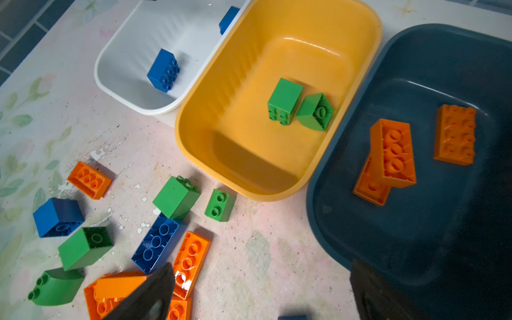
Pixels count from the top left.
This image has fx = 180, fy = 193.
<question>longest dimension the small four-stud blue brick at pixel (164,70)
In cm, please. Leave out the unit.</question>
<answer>5.7</answer>
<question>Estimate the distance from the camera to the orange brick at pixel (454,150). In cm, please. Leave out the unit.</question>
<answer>19.9</answer>
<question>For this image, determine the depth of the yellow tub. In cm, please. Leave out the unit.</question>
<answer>26.8</answer>
